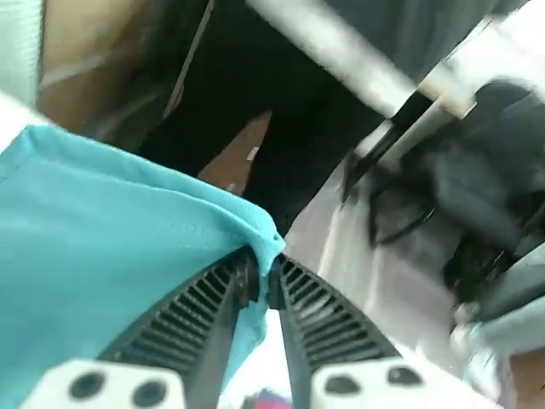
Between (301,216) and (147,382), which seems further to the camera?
(301,216)

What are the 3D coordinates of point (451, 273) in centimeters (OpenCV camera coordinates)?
(83.2, 33.6, 187.8)

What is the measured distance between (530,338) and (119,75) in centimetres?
199.9

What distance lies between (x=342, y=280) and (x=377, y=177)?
824 millimetres

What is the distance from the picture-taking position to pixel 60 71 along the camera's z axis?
130.3 centimetres

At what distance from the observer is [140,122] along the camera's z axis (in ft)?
5.819

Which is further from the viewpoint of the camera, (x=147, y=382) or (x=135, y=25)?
(x=135, y=25)

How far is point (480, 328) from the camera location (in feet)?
5.418

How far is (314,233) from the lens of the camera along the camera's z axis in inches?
61.13

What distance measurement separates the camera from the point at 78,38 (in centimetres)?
130.5

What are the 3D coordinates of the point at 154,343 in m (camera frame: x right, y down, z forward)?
(-0.029, 0.032, 0.088)

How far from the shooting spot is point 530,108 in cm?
170.8

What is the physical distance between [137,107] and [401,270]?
1425 millimetres

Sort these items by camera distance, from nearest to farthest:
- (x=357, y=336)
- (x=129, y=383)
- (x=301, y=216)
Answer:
(x=129, y=383) < (x=357, y=336) < (x=301, y=216)

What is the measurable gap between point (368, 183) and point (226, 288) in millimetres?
1949

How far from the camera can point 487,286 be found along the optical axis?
1.747 meters

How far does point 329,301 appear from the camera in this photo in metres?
0.104
